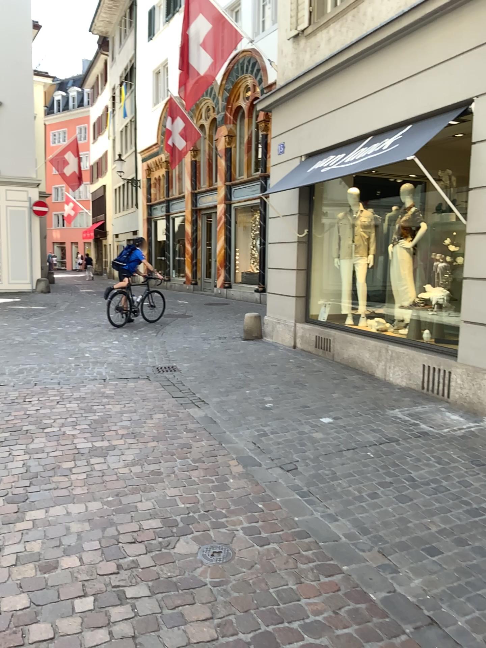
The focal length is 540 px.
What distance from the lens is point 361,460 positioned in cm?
392

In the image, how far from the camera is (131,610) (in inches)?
87.8

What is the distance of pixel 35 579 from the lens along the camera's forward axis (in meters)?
2.41

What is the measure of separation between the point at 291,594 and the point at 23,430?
2808 millimetres

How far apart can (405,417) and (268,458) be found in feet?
4.91

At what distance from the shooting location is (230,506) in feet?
10.5

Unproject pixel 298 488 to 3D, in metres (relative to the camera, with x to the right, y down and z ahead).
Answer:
(0.35, 1.07, 3.48)

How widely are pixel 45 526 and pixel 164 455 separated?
1174 mm

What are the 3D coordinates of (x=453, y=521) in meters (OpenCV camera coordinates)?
(1.19, 1.13, 3.08)

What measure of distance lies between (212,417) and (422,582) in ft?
8.60

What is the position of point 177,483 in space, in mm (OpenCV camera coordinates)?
(-429, 1036, 3477)

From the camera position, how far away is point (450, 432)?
441cm

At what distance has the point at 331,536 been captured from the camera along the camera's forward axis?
2914mm

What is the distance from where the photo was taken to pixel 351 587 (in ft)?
8.13

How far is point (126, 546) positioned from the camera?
2691mm

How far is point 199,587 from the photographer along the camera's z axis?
2396mm
